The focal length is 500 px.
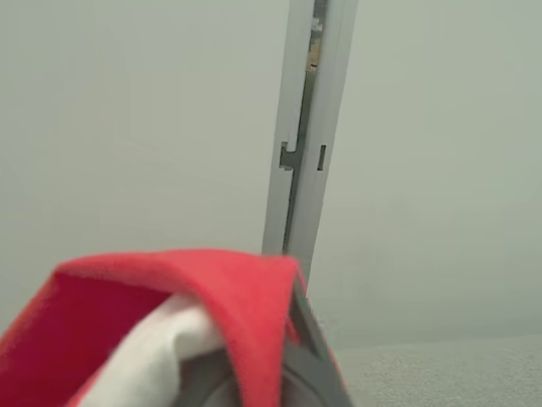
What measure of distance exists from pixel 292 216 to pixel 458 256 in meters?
0.293

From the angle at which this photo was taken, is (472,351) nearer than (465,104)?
Yes

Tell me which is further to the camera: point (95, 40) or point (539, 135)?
point (539, 135)

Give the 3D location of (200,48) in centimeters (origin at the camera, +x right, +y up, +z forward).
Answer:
(-8.3, 18.1, 59.2)

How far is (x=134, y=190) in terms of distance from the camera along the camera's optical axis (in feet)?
2.035

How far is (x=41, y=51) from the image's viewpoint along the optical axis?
0.539 m

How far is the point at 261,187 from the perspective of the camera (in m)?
0.671

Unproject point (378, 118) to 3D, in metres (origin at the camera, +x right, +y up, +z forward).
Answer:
(0.146, 0.113, 0.687)

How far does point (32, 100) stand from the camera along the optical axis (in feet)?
1.810

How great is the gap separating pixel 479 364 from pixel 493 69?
0.431m

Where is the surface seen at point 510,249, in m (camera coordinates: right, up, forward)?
(0.393, -0.078, 0.825)

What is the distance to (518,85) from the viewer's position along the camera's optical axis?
0.729m

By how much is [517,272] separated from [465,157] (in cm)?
24.8

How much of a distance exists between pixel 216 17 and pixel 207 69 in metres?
0.058

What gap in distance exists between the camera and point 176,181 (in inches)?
24.89

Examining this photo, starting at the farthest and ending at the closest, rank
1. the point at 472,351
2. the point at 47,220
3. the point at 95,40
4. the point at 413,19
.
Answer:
1. the point at 413,19
2. the point at 47,220
3. the point at 95,40
4. the point at 472,351

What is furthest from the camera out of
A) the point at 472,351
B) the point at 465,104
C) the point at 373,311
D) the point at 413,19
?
the point at 373,311

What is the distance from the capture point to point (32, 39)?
0.532 meters

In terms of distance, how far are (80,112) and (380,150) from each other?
396mm

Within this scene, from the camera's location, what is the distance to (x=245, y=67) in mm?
616

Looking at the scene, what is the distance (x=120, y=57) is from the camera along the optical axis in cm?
56.7

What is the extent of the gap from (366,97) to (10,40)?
1.416 ft

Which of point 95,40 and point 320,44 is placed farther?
point 320,44
